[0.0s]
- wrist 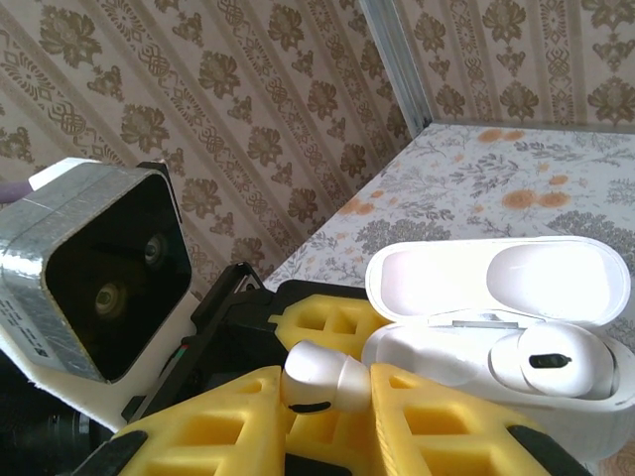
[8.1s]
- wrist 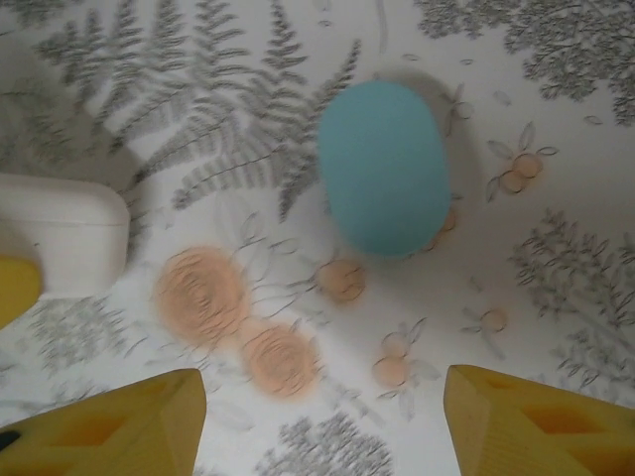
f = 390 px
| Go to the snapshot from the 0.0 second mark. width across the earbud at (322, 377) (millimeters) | 13 |
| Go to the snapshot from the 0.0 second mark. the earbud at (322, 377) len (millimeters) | 19 |
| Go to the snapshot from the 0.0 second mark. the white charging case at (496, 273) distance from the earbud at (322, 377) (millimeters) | 49 |
